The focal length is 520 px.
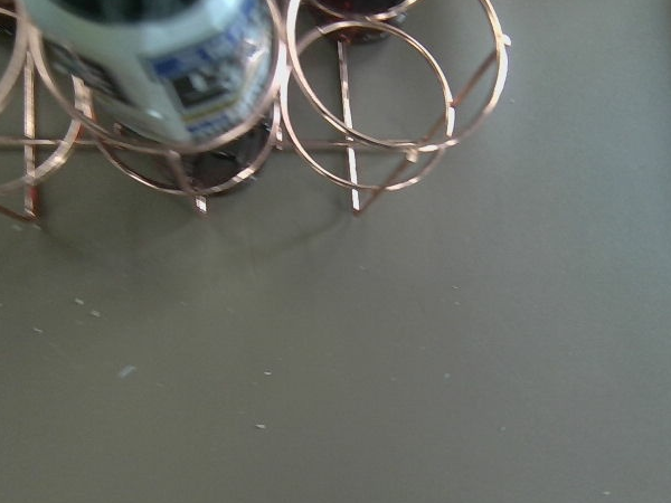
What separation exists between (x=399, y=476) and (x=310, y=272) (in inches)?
4.98

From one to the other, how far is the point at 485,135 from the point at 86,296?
0.833 ft

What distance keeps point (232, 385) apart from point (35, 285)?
117mm

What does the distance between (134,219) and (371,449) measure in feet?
0.608

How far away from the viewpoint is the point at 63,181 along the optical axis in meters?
0.286

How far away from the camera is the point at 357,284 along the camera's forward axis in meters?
0.304

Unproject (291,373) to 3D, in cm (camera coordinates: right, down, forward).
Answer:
(-2.5, 6.9, 29.0)

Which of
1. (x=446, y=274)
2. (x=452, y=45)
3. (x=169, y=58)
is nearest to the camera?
(x=169, y=58)

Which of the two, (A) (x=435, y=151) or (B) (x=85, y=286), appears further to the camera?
(A) (x=435, y=151)

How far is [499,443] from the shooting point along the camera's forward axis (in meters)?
0.304

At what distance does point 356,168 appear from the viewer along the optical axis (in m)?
0.311

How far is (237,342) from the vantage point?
0.945 feet

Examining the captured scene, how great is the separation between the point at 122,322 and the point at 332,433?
130mm

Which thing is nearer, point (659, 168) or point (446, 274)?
point (446, 274)

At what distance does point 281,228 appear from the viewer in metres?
0.301

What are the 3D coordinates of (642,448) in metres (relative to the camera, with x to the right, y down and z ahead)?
(0.190, 0.122, 0.318)

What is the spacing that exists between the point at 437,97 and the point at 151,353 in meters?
0.227

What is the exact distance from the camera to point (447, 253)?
315mm

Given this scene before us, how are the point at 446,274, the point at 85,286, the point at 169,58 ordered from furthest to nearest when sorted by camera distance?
the point at 446,274 → the point at 85,286 → the point at 169,58

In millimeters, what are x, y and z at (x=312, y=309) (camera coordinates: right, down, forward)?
(-13, 33, 297)

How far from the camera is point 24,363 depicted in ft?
0.886

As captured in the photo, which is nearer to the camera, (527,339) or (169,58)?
(169,58)

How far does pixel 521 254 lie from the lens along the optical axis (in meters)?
0.323
